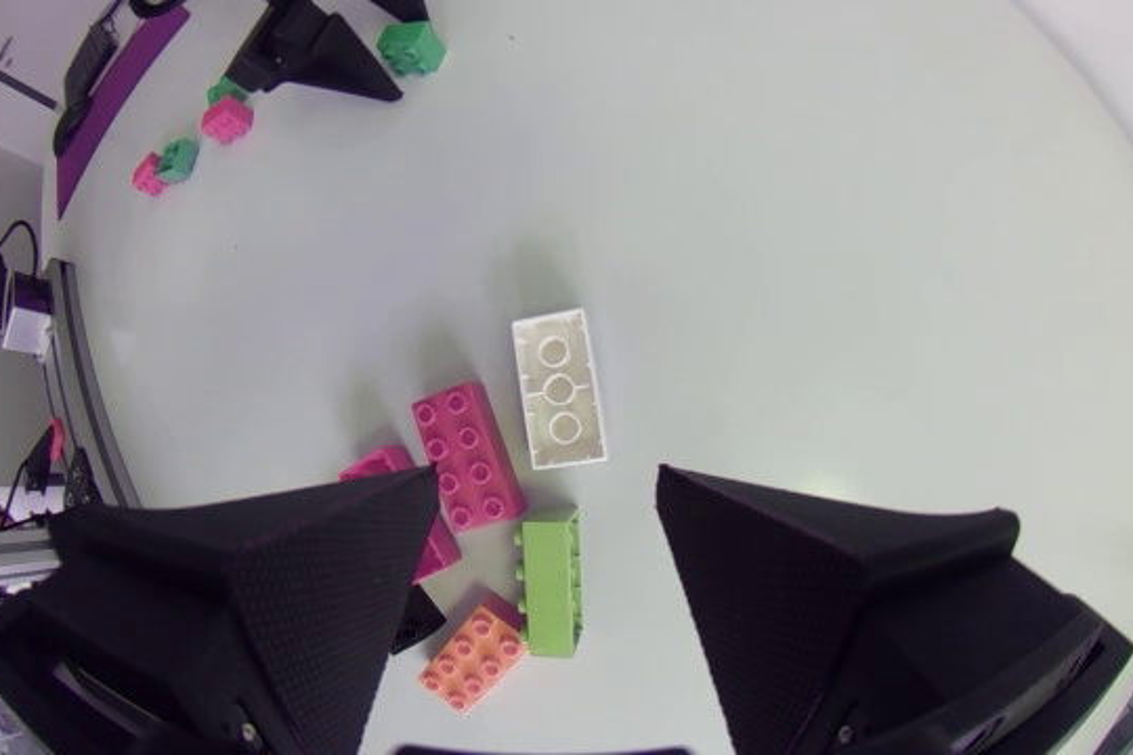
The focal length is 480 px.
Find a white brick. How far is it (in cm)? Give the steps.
Pixel: (561, 386)
Edge pixels: (547, 315), (570, 466)
Size in pixels = sqrt((570 - 547)**2 + (466 - 315)**2) = 153 px
Real size ~ 6.4 cm
Depth = focal length * real size / size in pixels = 480 * 6.4 / 153 = 20.1 cm
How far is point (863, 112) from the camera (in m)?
0.205
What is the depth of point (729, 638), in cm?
7.9
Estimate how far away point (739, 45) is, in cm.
22.3
